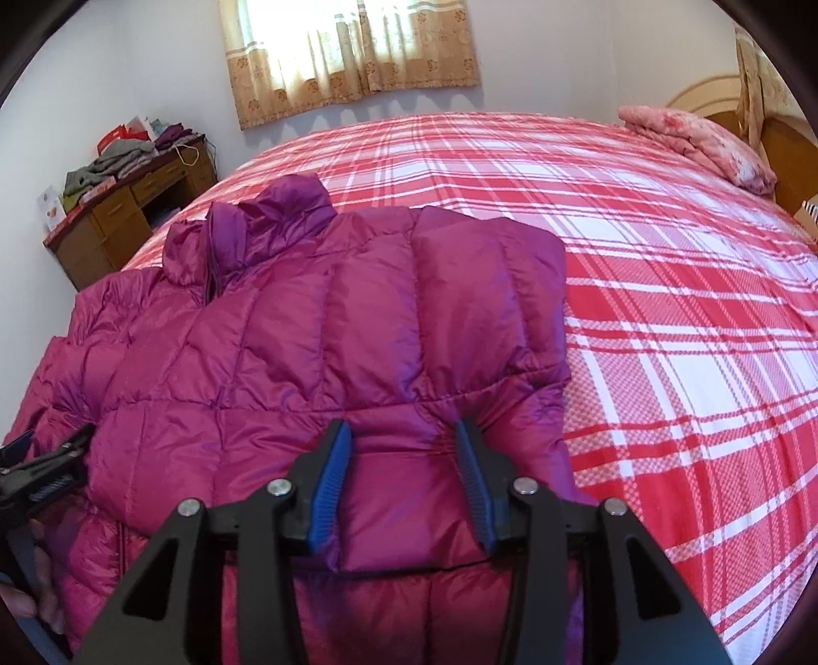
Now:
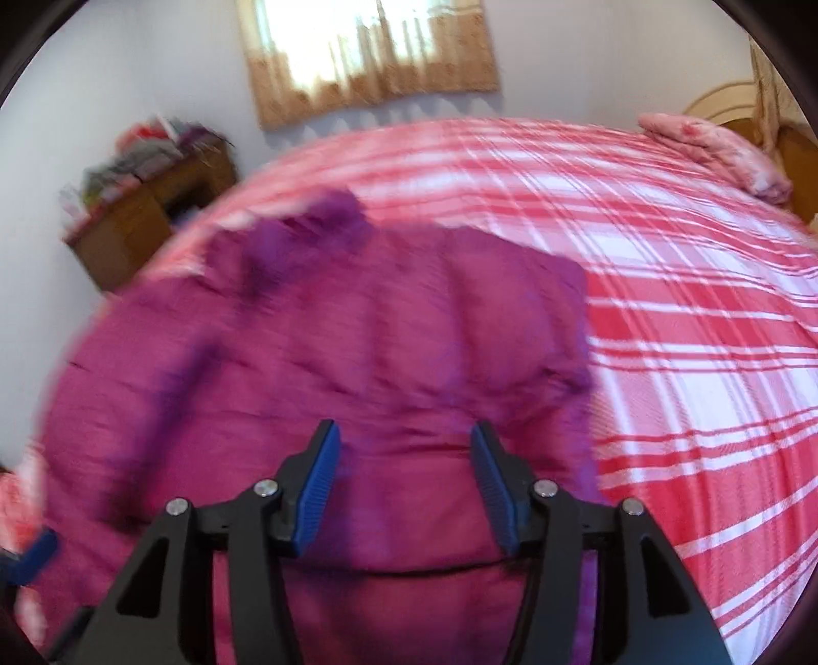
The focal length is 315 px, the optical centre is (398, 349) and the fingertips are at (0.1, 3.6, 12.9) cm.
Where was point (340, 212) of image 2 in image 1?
[299, 195]
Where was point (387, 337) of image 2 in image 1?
[343, 320]
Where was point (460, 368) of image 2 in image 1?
[420, 357]
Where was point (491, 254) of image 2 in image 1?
[457, 232]
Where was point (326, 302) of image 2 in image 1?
[283, 283]
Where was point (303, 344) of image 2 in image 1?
[256, 330]
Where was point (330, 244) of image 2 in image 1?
[292, 232]
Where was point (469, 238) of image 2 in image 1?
[436, 220]
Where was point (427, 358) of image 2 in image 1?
[384, 346]
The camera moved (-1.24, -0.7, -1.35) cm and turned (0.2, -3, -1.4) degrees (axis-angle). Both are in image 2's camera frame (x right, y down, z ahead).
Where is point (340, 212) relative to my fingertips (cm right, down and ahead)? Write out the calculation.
Match in image 1: (299, 195)
Lens distortion: too large to triangulate
Depth ≈ 24.1 cm
Right of the camera ≈ -4.8 cm
Down from the camera ≈ -11.4 cm
From the fingertips = (right, down, depth) − fingertips = (-4.8, -11.4, 24.1) − (0.1, 3.6, 12.9) = (-4.9, -15.0, 11.2) cm
Would the fingertips close on that exact spot? no
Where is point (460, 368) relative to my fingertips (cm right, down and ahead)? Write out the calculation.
Match in image 1: (420, 357)
Lens distortion: too large to triangulate
Depth ≈ 13.5 cm
Right of the camera = (x − centre x) × depth ÷ focal length = (460 − 398) × 13.5 ÷ 315 = 2.7 cm
Down from the camera = (y − centre y) × depth ÷ focal length = (368 − 349) × 13.5 ÷ 315 = 0.8 cm
From the fingertips = (right, down, depth) − fingertips = (2.7, 0.8, 13.5) − (0.1, 3.6, 12.9) = (2.6, -2.8, 0.6) cm
Would the fingertips close on that exact spot? no
